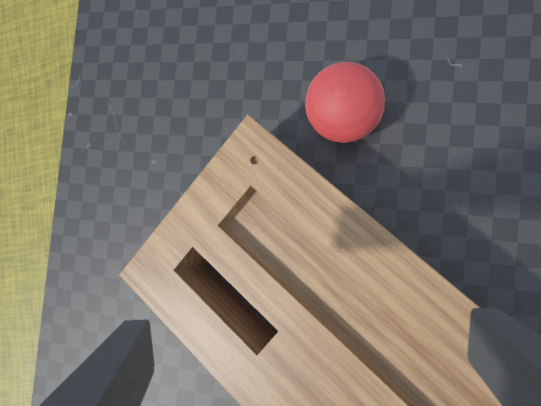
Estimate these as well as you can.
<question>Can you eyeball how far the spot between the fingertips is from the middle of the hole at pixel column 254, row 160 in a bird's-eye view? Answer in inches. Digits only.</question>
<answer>3.0</answer>
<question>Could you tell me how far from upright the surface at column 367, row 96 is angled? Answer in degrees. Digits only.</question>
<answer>52</answer>
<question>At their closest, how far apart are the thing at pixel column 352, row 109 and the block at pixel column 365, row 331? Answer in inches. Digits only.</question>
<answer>0.6</answer>
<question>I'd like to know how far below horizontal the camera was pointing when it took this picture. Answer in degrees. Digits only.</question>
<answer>74</answer>
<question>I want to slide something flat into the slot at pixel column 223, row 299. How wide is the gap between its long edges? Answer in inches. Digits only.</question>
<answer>0.6</answer>
